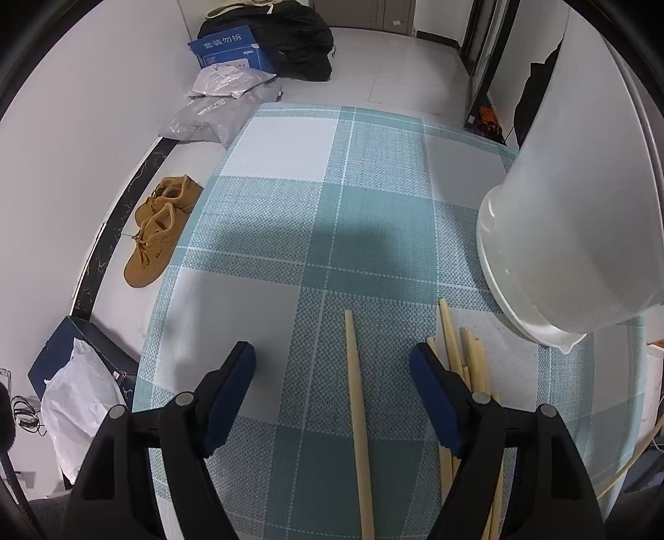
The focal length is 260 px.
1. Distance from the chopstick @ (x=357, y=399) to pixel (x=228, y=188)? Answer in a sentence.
They're about 14.9 cm apart.
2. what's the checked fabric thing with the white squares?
it's a tablecloth covering the table.
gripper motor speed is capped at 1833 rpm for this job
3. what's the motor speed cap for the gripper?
1833 rpm
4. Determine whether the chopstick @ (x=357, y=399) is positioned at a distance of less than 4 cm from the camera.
Nope.
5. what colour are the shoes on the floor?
tan brown
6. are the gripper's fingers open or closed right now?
open
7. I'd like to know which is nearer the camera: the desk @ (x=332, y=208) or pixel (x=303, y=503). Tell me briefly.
Closer: pixel (x=303, y=503)
